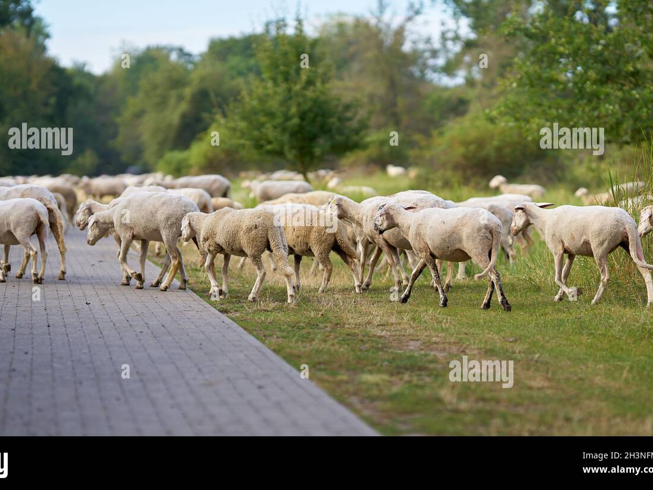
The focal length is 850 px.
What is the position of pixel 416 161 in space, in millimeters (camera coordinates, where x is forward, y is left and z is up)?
(47516, -5037, 4673)

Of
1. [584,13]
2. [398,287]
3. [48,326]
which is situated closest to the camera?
[48,326]

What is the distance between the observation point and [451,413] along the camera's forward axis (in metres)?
6.43

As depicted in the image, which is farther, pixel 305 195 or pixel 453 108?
pixel 453 108

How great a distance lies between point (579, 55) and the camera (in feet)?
85.2

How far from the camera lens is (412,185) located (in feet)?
127

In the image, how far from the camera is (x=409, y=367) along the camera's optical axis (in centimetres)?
810

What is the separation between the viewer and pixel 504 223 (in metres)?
16.2

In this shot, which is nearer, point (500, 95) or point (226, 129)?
point (226, 129)

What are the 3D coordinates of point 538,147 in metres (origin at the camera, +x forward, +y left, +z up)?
(41.90, -10.44, 4.78)

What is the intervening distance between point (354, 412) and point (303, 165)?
29199mm

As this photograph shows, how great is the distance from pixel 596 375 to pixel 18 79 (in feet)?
241

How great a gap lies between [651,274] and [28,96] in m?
71.8

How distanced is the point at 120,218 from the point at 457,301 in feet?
18.5

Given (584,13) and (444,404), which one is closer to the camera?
(444,404)

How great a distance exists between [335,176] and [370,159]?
5.88 metres

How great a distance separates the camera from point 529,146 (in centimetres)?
4223

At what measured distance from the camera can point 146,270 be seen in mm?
17102

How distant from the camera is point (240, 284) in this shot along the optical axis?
14.8 m

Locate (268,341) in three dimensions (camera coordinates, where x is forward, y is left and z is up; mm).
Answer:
(9323, 638, -1059)

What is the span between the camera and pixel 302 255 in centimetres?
1366

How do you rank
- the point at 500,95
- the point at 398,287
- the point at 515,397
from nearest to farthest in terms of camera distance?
the point at 515,397, the point at 398,287, the point at 500,95

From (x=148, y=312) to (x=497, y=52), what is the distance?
4988 cm
